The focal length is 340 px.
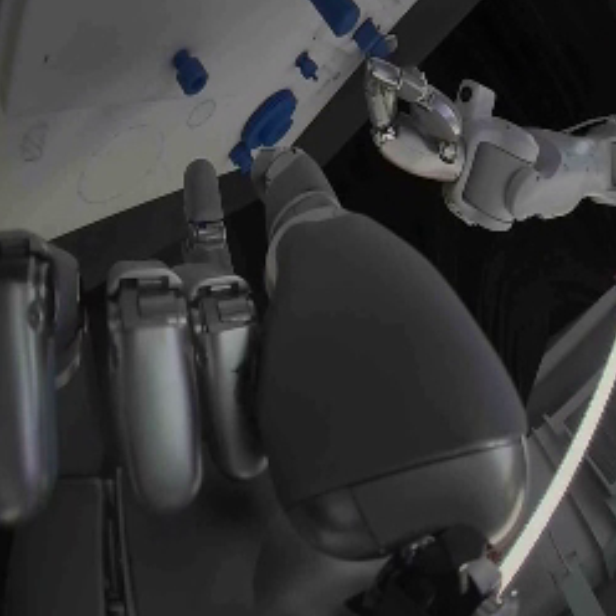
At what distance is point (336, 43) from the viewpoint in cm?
25.8

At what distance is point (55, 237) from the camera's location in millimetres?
182

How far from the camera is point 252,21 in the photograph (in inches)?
5.37

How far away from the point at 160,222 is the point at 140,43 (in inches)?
8.98

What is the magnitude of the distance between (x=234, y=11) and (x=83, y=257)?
0.207m

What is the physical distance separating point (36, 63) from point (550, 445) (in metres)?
2.785

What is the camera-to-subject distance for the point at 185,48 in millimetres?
120

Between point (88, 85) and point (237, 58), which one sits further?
point (237, 58)

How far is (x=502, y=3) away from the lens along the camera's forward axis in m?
1.028

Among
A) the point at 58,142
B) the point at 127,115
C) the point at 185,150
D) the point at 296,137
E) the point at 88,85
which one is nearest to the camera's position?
the point at 88,85

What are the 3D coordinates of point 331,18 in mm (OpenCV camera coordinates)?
(12, -104, 127)

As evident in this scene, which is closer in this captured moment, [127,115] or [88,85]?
[88,85]

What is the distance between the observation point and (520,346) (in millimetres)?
1335

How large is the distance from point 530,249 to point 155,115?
59.30 inches

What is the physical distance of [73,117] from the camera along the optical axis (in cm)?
11.5

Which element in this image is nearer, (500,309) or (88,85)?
(88,85)

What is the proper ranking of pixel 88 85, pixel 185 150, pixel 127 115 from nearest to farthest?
pixel 88 85
pixel 127 115
pixel 185 150

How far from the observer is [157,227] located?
1.034 ft

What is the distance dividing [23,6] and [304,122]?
35.9 centimetres

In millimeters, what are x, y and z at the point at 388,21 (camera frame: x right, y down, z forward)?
(92, -242, 297)

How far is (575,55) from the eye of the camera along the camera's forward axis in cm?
99.9

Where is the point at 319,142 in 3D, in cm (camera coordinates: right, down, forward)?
(2.0, -21.8, 52.5)

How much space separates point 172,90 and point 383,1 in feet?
0.731
